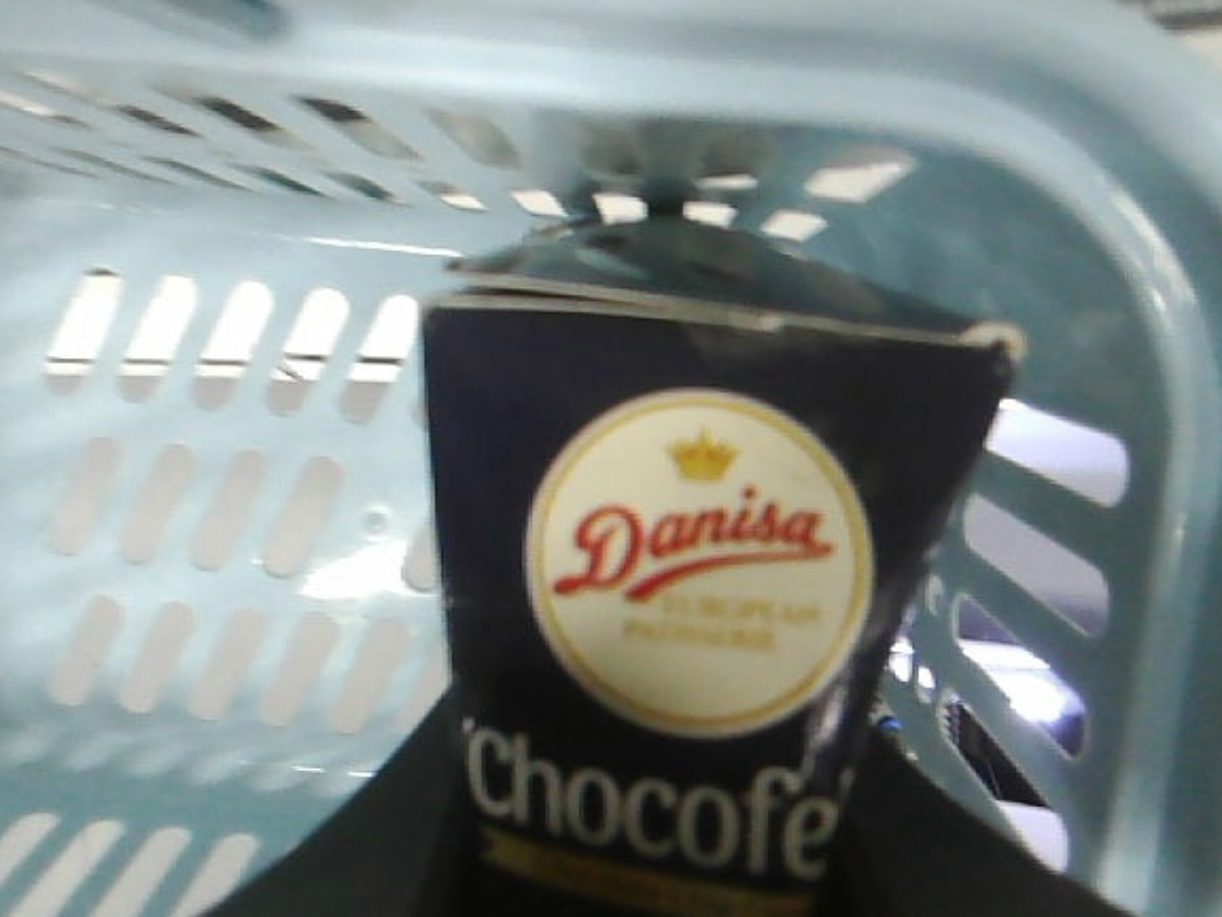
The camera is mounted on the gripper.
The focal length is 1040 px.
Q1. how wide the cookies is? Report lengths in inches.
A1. 1.3 inches

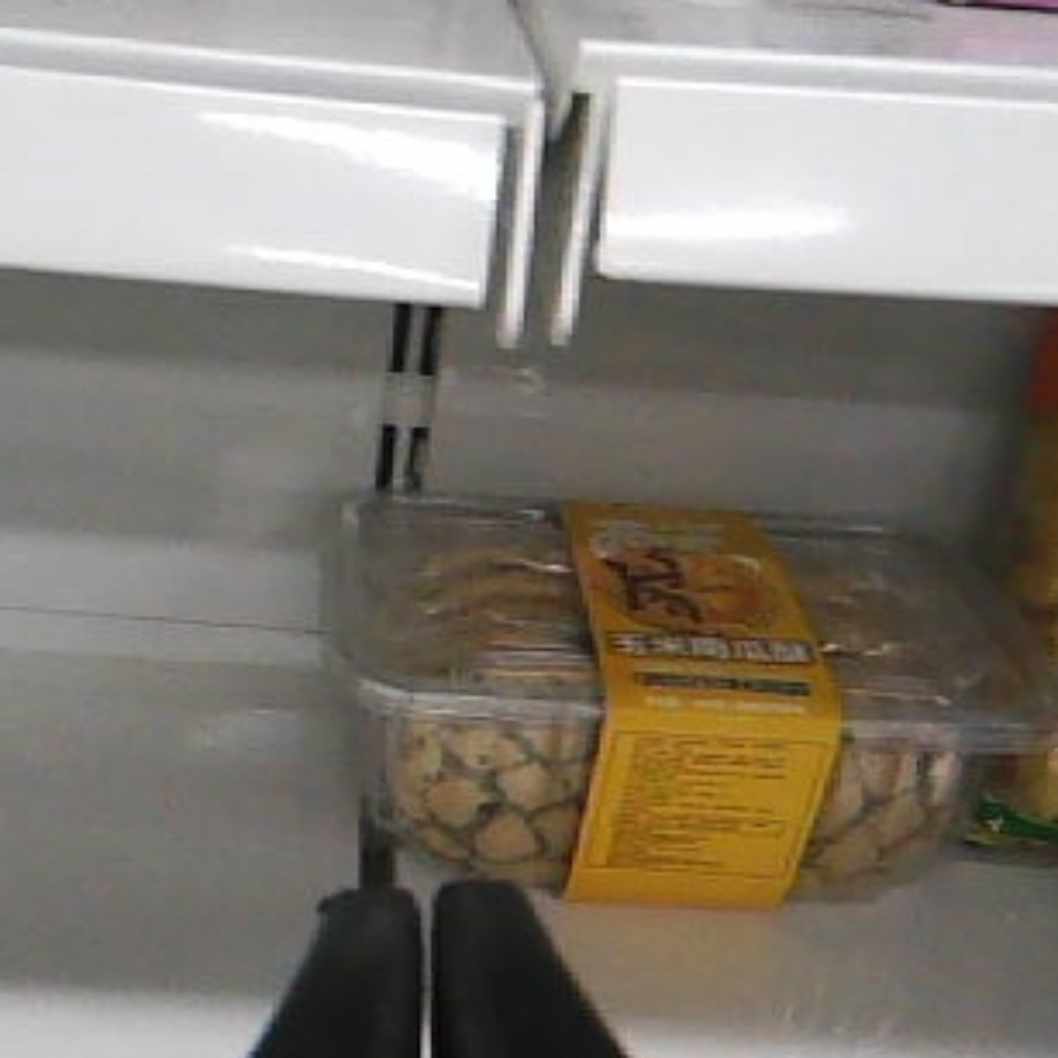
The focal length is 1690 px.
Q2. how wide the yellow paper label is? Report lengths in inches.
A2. 2.9 inches

